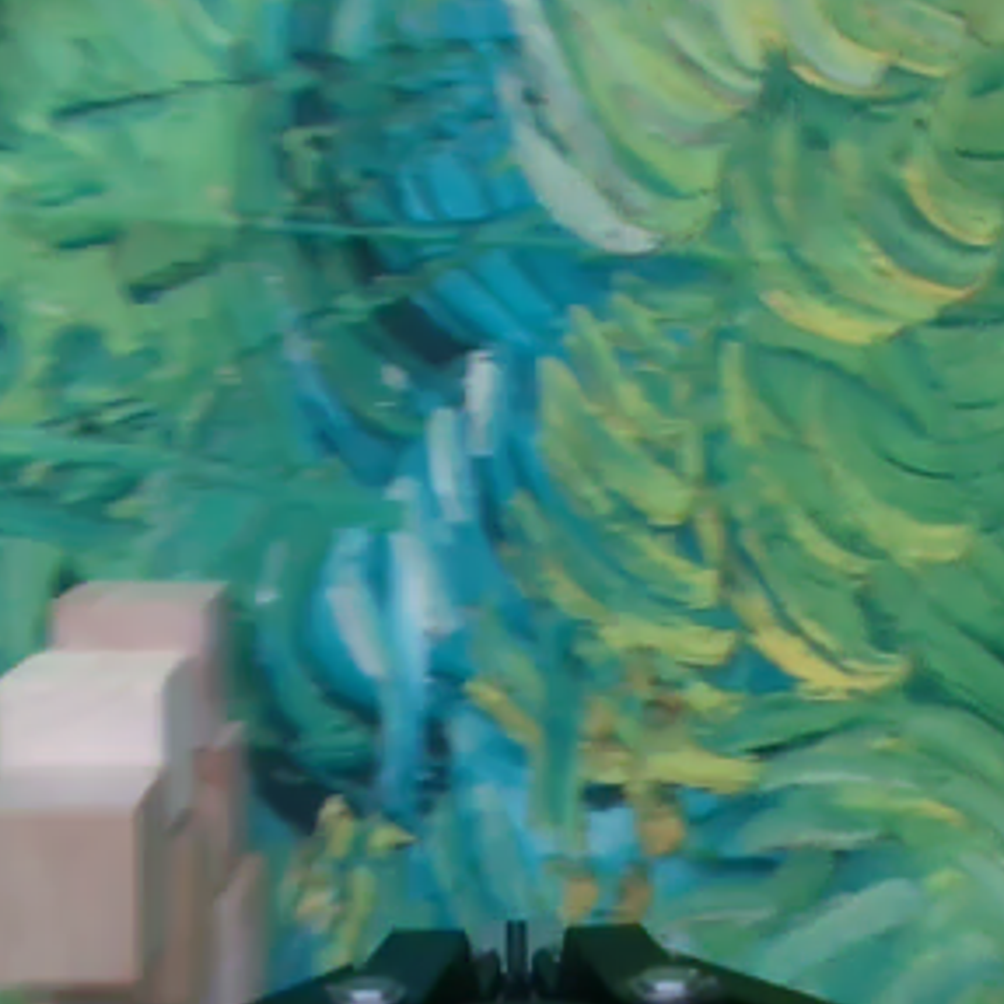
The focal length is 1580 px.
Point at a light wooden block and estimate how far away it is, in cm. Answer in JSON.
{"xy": [64, 837], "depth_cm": 26.2}
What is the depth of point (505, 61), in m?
0.336
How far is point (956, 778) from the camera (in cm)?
35.7
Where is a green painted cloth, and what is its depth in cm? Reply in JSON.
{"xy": [610, 285], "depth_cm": 34.3}
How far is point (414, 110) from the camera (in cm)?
33.6
